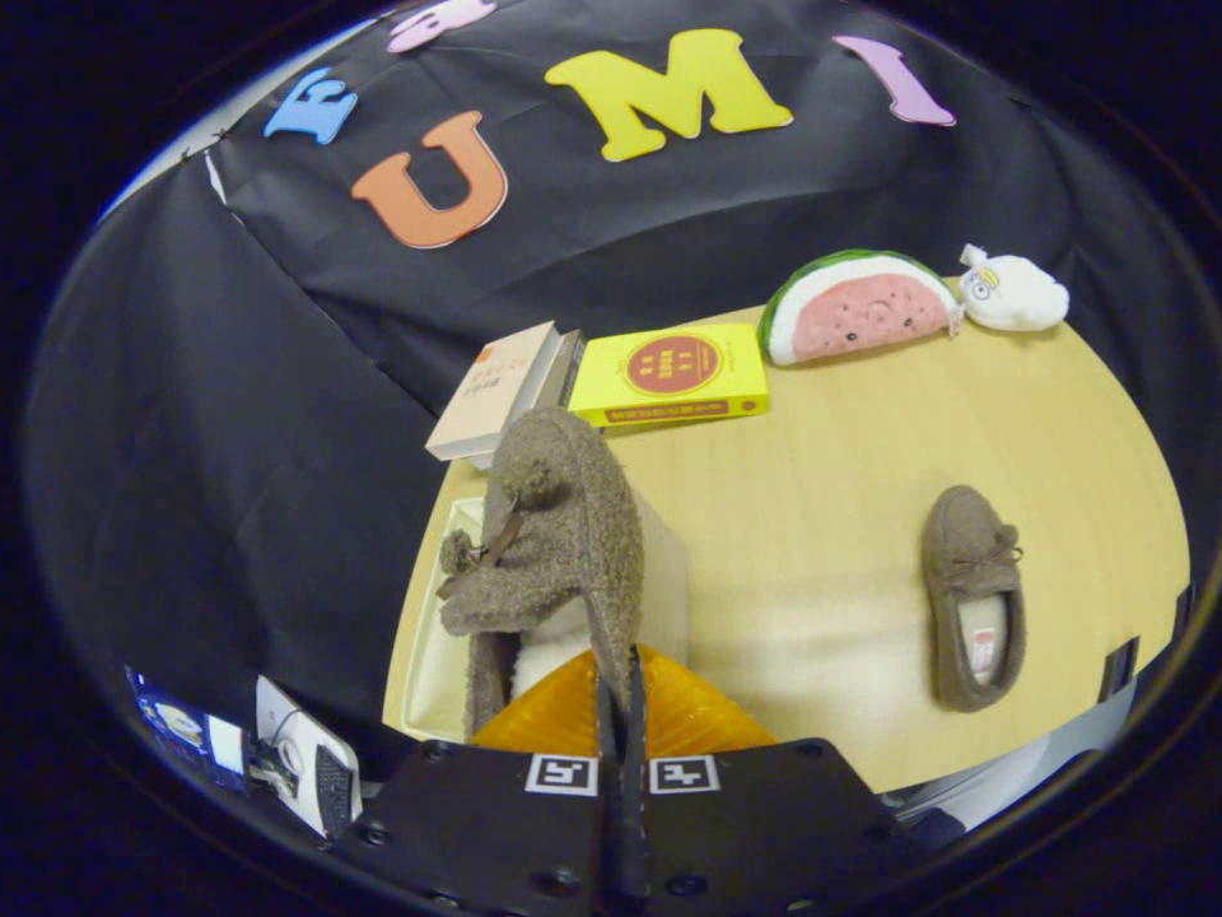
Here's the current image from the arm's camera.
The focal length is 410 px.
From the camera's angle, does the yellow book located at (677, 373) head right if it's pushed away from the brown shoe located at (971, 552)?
no

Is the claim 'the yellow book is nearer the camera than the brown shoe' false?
yes

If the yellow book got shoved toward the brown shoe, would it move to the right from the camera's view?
yes

